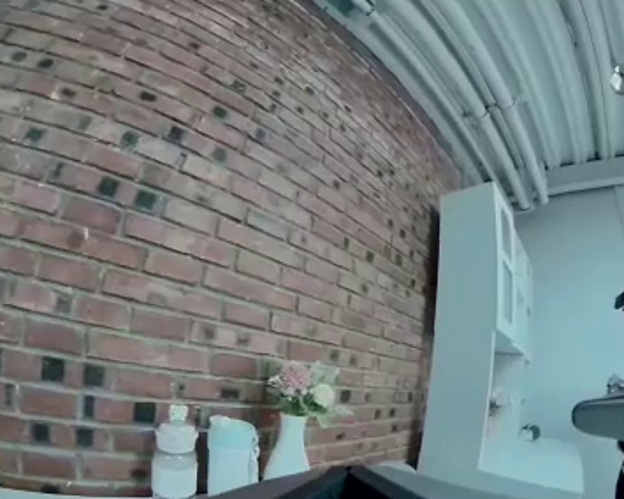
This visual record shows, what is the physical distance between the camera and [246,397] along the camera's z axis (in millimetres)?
525

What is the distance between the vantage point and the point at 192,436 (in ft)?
1.168

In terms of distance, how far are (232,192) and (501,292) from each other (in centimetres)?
94.1

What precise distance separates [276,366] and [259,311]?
0.140 meters

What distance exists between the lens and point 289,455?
0.419 metres

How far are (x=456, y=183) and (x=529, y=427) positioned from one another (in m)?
1.529

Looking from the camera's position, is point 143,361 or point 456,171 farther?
point 456,171

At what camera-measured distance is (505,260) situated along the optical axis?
966 mm

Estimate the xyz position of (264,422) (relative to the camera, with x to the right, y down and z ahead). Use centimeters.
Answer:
(-12.2, 39.7, 52.8)

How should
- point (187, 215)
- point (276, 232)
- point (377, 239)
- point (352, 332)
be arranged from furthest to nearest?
point (377, 239) > point (352, 332) > point (276, 232) > point (187, 215)

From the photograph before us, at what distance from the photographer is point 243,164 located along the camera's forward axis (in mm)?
678

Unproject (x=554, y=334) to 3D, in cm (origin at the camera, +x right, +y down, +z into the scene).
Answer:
(165.1, 46.7, 131.1)

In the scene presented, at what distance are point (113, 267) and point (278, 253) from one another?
1.204ft

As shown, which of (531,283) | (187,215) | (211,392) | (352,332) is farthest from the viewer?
(531,283)

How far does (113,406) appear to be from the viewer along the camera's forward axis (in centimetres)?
37.1

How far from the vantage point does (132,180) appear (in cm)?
51.2

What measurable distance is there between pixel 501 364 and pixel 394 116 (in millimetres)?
1398

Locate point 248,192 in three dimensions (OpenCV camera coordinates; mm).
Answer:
(-154, -143, 669)

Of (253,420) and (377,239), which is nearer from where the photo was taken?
(253,420)

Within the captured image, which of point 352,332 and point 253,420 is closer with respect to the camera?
point 253,420

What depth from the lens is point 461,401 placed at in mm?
731

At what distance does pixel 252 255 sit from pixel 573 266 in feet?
7.103

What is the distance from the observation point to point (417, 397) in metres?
0.898
